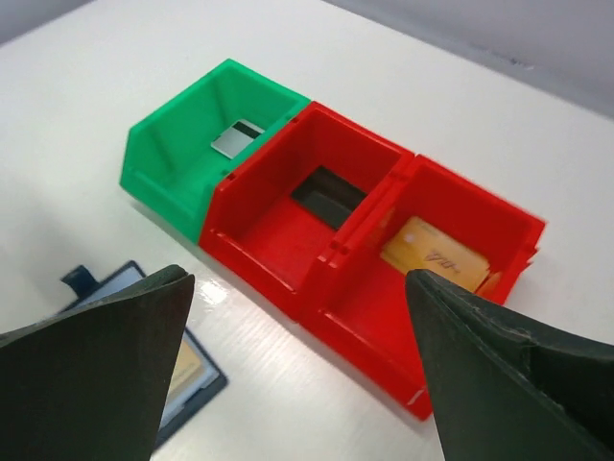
**Distance the end effector must still advance to draw level with the gold card at x=418, y=247?**
5.6 inches

**how much left or right till im lined up with the gold card at x=418, y=247**
Right 4.5 inches

